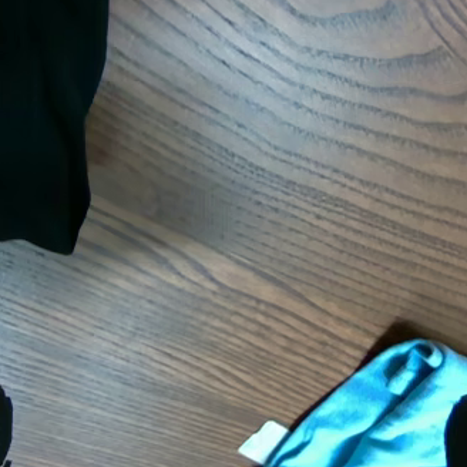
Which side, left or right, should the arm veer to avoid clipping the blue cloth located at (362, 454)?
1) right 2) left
2
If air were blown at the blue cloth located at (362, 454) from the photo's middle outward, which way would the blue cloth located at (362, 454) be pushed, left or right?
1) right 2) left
1
